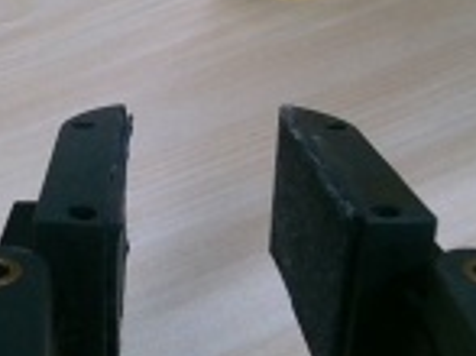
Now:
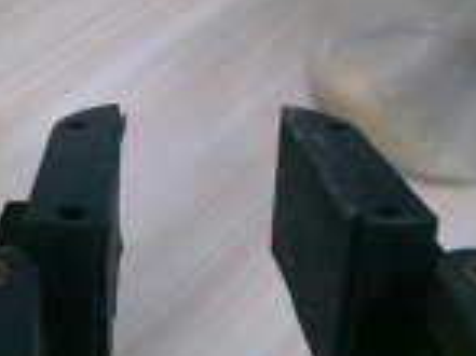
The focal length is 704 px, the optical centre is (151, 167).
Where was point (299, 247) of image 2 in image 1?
on the gripper
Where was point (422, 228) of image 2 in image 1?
on the gripper
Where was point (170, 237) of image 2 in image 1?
out of view
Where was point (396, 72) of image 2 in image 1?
out of view
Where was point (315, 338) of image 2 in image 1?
on the gripper
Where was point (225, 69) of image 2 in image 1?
out of view
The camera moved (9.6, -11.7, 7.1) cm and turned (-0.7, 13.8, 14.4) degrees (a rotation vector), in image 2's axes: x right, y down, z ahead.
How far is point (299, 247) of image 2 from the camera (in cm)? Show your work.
Match in image 1: it moves with the camera, so can't triangulate
Estimated depth ≈ 10.2 cm
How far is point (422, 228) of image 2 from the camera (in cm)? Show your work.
Match in image 1: it moves with the camera, so can't triangulate
Estimated depth ≈ 7.9 cm
